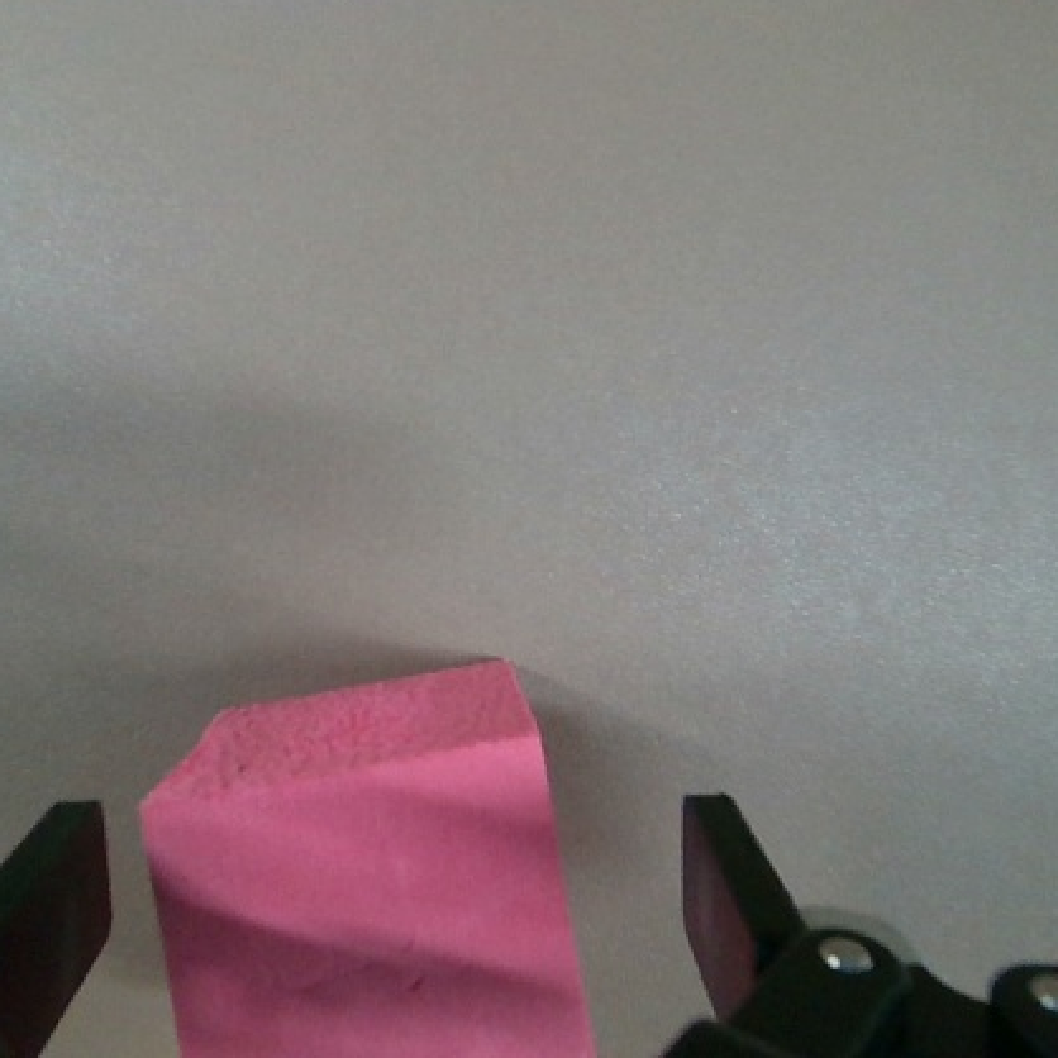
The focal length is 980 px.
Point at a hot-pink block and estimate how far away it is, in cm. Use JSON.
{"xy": [350, 844], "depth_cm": 13.9}
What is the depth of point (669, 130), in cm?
20.3
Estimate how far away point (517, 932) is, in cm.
13.9
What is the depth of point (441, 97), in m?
0.202
